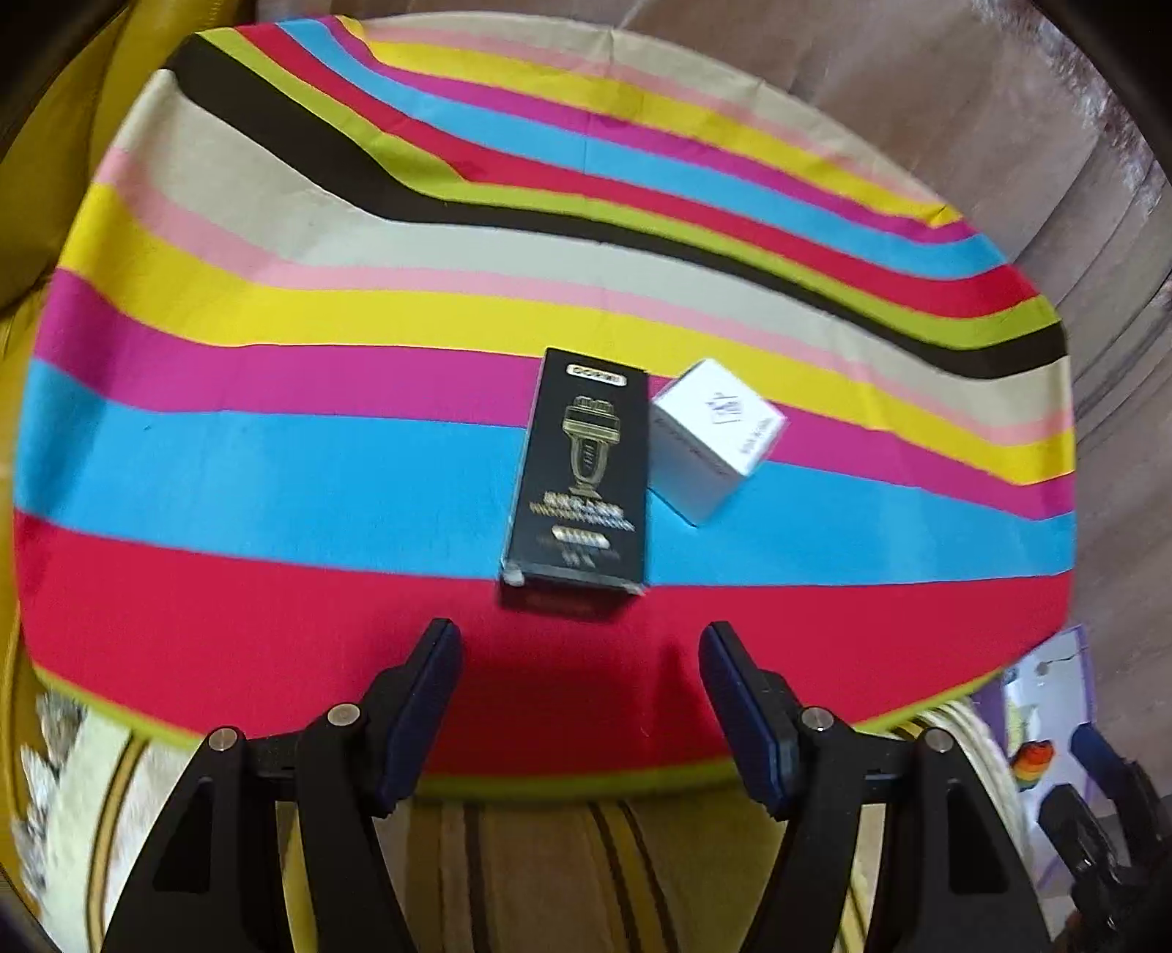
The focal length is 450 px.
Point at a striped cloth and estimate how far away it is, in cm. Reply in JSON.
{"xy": [335, 240], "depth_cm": 20.9}
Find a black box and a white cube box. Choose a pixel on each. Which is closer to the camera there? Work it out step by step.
Black box: pixel (579, 511), depth ≈ 12.3 cm
White cube box: pixel (714, 428), depth ≈ 14.7 cm
Comparison: 12.3 < 14.7
Closer: black box
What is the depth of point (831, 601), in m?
0.175
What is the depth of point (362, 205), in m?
0.223
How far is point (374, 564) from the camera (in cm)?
14.0
